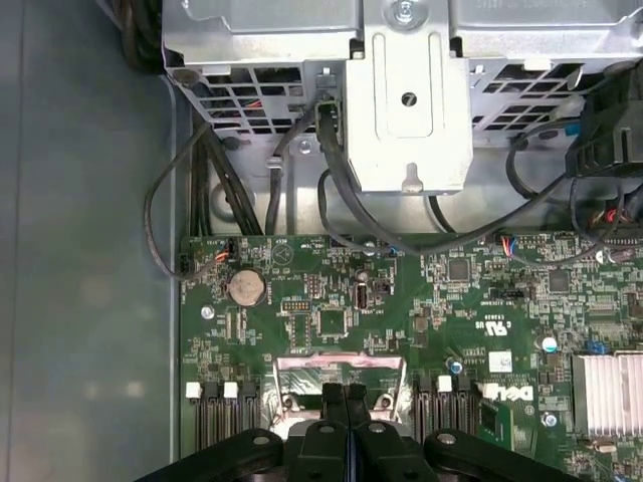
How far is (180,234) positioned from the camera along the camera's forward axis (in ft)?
0.774

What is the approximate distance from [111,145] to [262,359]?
137 mm

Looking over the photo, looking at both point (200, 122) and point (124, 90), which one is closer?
point (124, 90)

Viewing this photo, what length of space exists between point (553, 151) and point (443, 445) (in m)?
0.216

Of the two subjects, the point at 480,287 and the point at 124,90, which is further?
the point at 480,287

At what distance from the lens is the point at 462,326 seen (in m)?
0.229

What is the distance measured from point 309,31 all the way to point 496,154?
0.151 m

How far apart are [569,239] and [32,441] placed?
0.264m

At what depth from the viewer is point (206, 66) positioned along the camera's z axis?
161 millimetres

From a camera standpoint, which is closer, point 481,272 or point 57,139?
point 57,139

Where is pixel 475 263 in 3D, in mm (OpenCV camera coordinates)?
(91, 11, 231)

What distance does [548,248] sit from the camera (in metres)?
0.231

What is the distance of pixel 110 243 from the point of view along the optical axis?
0.162m

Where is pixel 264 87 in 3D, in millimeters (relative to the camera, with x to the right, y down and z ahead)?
(-25, -72, 182)

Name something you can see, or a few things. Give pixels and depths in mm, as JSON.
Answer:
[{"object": "metal drive cage", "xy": [408, 91], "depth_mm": 154}, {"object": "cpu cover", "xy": [342, 368], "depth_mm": 224}, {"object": "heatsink", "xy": [607, 392], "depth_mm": 216}]

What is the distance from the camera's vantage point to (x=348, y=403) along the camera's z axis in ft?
0.460

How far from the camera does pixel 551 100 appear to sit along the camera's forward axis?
0.199 m

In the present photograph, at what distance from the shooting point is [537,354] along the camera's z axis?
0.227 m
